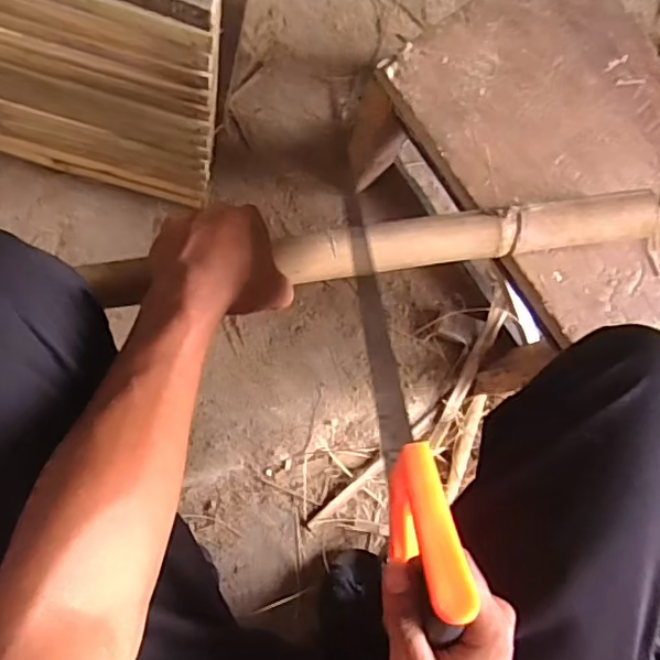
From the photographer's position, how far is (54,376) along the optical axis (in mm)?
377

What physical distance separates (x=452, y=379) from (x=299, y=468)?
0.682 feet

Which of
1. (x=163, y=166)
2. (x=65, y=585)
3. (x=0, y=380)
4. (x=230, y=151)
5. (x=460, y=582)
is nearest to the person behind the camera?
(x=65, y=585)

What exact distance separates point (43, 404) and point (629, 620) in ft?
1.30

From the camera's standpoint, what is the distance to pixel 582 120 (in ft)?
1.96

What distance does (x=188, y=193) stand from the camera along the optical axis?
694 mm

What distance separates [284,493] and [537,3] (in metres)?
0.54

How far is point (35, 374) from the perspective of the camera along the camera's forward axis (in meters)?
0.37

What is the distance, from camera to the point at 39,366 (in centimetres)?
37.3

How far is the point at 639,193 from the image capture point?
53.9 centimetres

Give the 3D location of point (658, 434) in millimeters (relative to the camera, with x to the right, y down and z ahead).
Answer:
(221, 73, 434)

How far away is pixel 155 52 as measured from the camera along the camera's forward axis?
0.49 meters

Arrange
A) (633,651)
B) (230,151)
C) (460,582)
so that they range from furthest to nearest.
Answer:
(230,151), (633,651), (460,582)

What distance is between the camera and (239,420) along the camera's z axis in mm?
713

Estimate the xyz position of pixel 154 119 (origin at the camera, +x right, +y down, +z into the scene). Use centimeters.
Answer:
(-15.5, -18.0, 58.1)

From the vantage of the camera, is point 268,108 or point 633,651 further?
point 268,108

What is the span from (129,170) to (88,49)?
0.605 ft

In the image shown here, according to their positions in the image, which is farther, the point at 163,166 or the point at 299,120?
the point at 299,120

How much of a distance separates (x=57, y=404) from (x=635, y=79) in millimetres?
554

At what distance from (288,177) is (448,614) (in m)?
0.58

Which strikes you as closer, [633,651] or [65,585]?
[65,585]

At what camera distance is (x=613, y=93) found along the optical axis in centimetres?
60.3

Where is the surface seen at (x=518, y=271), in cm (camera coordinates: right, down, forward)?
(15.9, -4.5, 56.2)
